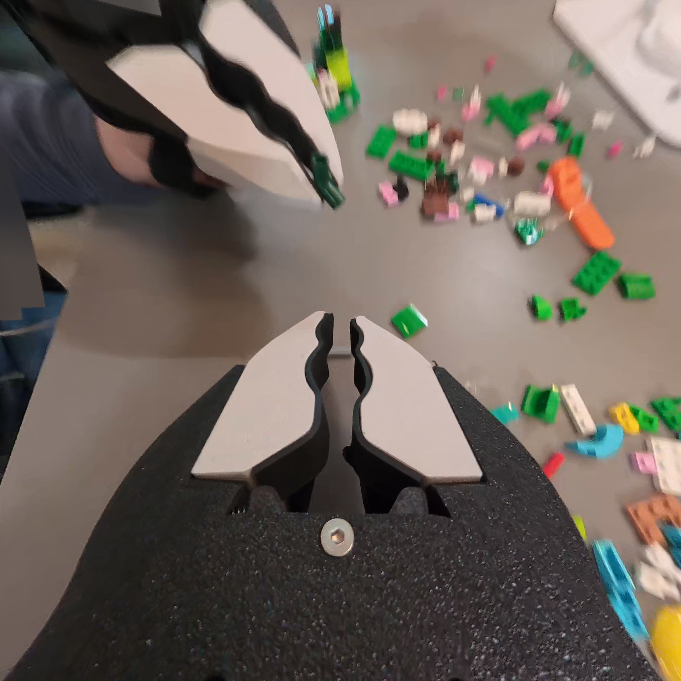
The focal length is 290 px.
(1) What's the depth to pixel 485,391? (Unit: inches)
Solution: Estimated at 6.4 in.
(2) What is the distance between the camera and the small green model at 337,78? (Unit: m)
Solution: It's 0.231 m away.
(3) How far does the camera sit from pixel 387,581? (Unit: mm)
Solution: Somewhere near 44 mm.
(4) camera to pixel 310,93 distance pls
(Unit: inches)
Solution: Around 4.9 in.
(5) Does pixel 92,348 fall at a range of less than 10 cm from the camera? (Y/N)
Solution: N
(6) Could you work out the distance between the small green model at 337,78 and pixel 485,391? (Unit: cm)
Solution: 26.5 cm or so.
